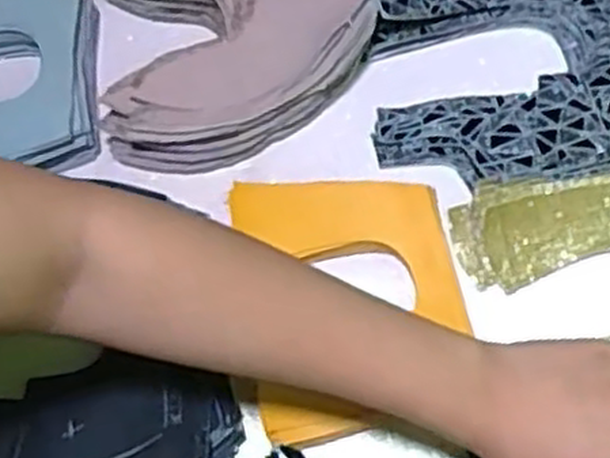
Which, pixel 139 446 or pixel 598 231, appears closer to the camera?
pixel 139 446

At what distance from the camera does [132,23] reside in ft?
2.143

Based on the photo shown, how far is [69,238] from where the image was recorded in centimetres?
34.3

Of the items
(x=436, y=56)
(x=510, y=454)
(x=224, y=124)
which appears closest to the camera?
(x=510, y=454)

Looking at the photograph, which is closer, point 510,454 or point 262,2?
point 510,454

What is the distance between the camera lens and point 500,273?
0.563 m

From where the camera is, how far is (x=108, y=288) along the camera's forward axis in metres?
0.365

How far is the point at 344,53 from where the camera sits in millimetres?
573

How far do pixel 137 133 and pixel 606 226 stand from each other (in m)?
0.295

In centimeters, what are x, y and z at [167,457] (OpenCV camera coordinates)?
(-7.5, 12.4, 49.5)

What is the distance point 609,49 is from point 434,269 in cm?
18.8

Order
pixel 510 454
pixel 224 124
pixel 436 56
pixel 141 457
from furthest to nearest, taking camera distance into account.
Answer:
pixel 436 56 → pixel 224 124 → pixel 141 457 → pixel 510 454

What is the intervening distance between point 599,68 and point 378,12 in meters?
0.144

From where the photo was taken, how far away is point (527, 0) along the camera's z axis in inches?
24.11

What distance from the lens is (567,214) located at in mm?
565

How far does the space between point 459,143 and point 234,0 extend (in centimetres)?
17.4

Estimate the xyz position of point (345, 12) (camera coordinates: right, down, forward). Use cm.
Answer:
(2.6, -13.6, 56.2)

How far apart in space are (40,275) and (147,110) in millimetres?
232

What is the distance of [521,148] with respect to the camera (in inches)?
22.28

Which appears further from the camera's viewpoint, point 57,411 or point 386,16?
point 386,16

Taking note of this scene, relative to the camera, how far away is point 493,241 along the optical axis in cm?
56.1

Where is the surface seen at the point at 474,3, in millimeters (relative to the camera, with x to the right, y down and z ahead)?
(115, -153, 610)

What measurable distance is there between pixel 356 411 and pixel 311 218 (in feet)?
0.398
